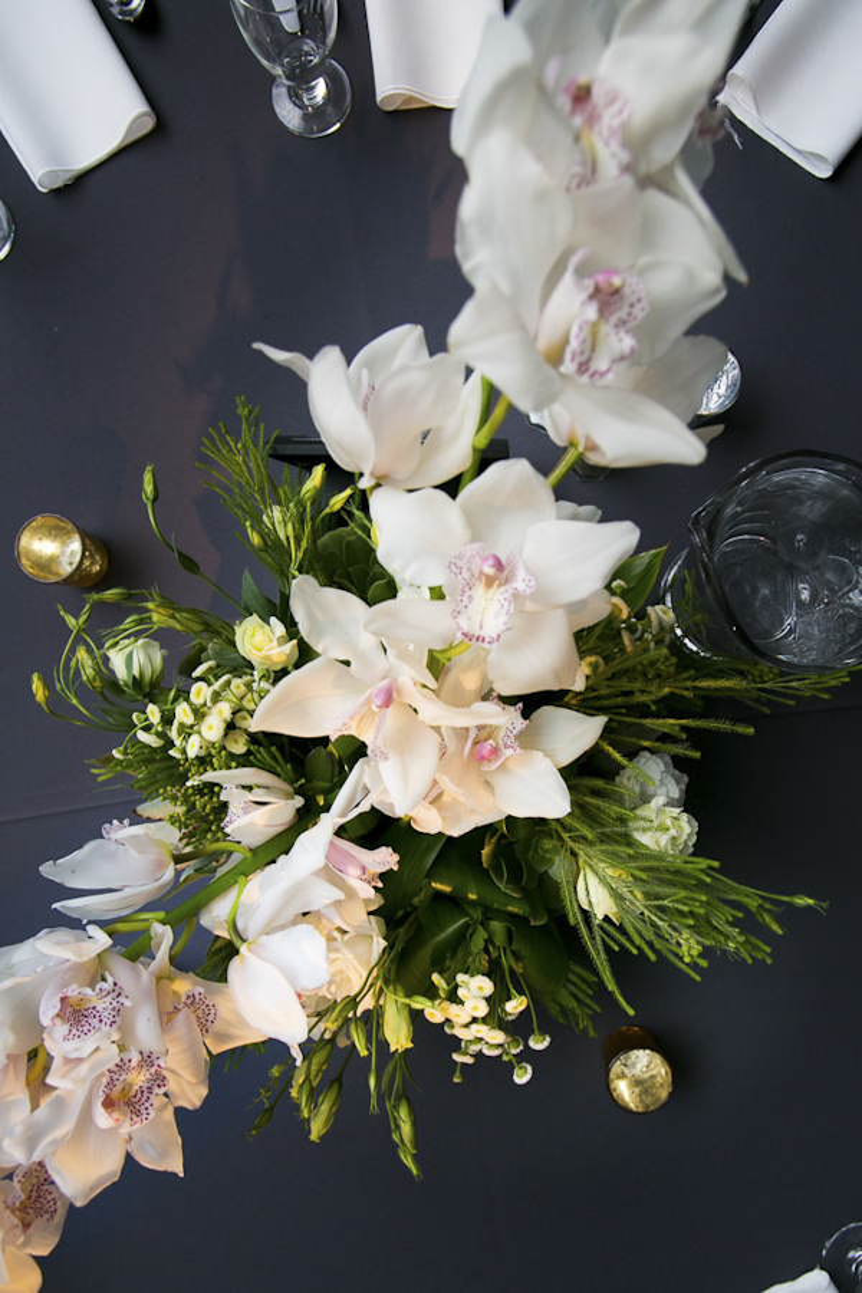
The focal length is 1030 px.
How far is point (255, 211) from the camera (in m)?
0.845
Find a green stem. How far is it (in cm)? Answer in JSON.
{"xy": [223, 884], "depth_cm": 51.8}
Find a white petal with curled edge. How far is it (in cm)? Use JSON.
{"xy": [621, 427], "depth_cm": 35.7}
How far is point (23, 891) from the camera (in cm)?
82.7
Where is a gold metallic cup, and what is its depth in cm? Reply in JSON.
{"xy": [59, 552], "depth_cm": 81.3}
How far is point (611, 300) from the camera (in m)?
0.344
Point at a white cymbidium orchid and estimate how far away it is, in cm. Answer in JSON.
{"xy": [586, 306], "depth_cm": 34.0}
